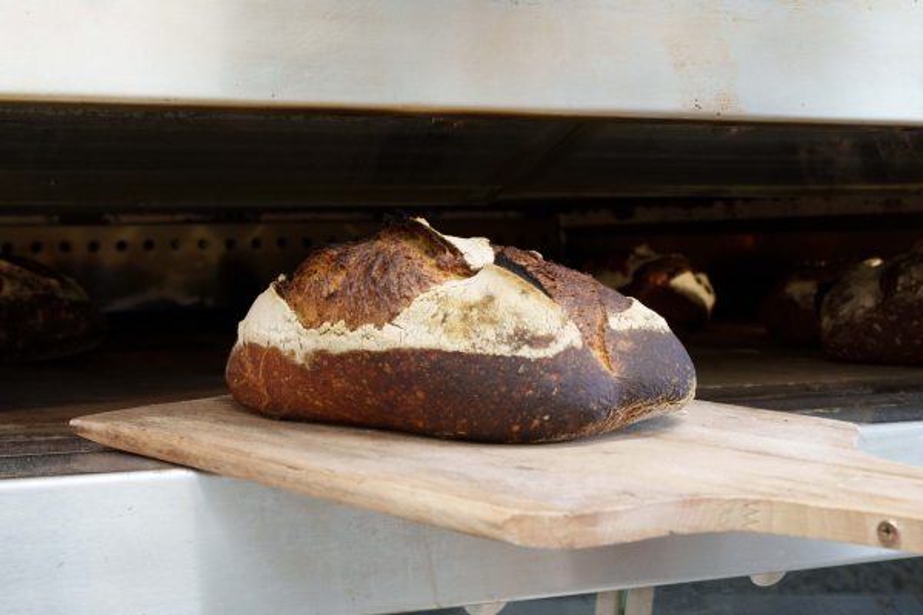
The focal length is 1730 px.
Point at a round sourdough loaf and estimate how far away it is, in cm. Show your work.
Pixel: (453, 345)
Opposite edges: (240, 326), (688, 359)
Apparent span = √((688 - 240)² + (359 - 326)²) = 449 px
Real span ≈ 25.0 cm
Distance from the camera = focal length · real span / apparent span = 1730 · 25.0 / 449 = 96.3 cm
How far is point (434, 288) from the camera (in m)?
0.965
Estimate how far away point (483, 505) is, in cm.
79.0
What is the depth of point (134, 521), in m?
0.898
